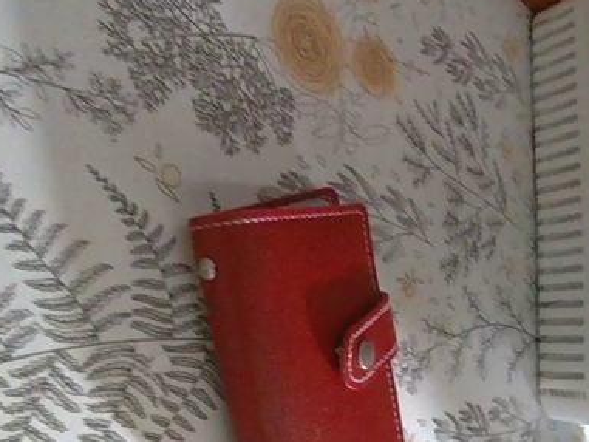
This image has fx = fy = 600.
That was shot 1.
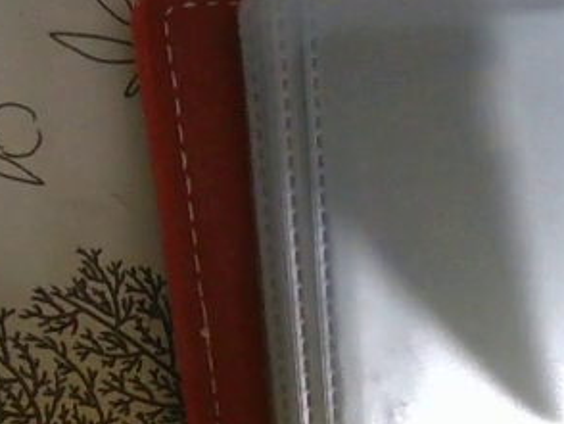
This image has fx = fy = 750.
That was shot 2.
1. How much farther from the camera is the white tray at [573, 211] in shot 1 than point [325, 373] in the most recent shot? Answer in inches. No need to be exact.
10 inches.
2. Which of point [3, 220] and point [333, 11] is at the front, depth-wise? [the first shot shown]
Point [3, 220].
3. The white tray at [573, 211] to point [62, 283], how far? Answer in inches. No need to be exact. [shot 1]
About 11 inches.
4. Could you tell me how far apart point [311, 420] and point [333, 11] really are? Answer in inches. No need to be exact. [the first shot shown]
About 7 inches.
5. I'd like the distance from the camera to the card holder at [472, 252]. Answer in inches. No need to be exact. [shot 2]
About 4 inches.
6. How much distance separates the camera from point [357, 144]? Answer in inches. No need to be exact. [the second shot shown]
About 3 inches.
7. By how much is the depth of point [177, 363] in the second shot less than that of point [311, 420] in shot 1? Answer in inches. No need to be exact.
4 inches.
